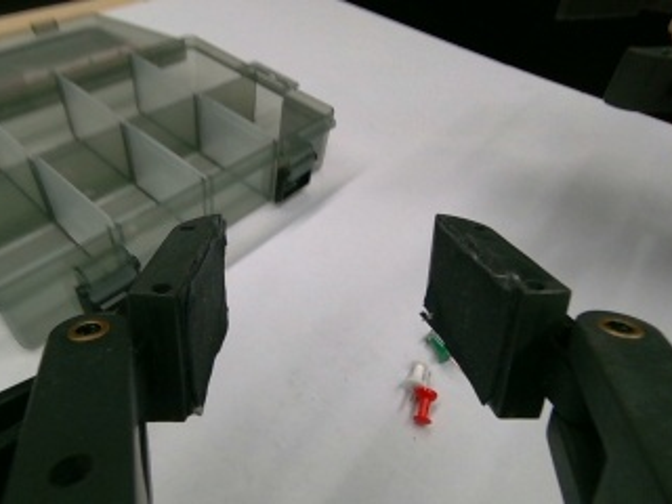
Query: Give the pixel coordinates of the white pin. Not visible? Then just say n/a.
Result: column 421, row 372
